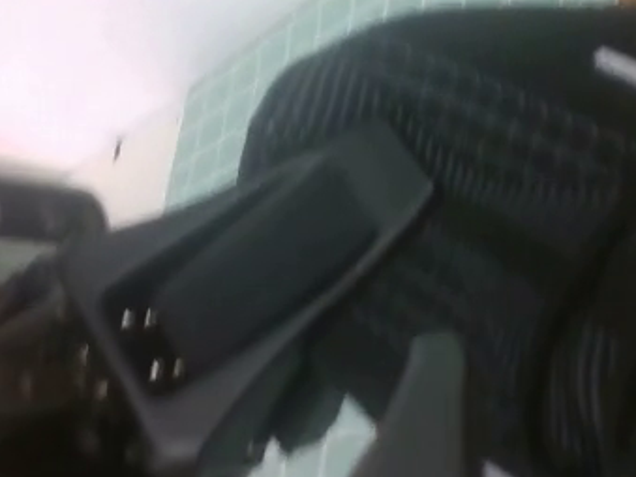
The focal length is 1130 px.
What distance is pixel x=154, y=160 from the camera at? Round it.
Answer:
Close to 120 centimeters.
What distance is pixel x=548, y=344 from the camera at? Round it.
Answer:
Close to 20 centimeters.
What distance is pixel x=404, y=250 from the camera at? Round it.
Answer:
Close to 23 centimeters.
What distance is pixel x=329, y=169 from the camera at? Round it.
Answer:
Close to 23 centimeters.
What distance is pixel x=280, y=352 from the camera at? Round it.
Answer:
Close to 22 centimeters.
